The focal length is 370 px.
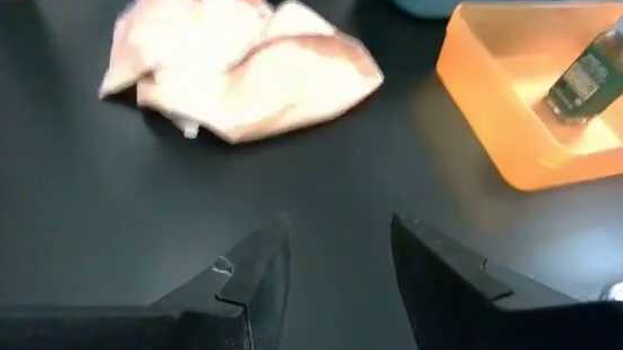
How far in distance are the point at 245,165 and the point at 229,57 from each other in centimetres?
9.1

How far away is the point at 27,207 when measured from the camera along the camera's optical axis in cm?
25.2

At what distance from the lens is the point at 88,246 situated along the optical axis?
9.61 inches

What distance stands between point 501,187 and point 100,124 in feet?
1.132

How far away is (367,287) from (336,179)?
8.9cm

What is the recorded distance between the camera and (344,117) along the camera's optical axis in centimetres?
34.3

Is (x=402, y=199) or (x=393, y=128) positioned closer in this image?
(x=402, y=199)

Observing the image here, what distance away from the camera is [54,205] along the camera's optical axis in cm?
25.6

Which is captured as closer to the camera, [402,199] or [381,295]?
[381,295]

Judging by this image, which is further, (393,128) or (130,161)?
(393,128)

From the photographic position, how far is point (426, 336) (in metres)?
0.083

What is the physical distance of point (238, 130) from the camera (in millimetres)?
290

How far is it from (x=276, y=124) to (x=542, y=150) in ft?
0.680

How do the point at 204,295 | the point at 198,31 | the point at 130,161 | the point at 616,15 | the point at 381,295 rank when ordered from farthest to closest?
the point at 616,15
the point at 198,31
the point at 130,161
the point at 381,295
the point at 204,295

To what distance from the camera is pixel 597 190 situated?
337 mm

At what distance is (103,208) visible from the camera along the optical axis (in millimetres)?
260

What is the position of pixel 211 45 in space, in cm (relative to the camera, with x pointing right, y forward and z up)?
(-8.5, 31.1, 11.0)

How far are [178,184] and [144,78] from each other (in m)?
0.096

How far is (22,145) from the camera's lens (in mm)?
278

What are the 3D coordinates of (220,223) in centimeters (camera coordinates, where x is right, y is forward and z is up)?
(-6.6, 26.7, -3.5)

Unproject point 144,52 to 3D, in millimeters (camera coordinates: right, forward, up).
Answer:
(-141, 308, 103)

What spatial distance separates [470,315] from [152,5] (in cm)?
36.6

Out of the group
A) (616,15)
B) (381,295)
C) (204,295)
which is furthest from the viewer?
(616,15)
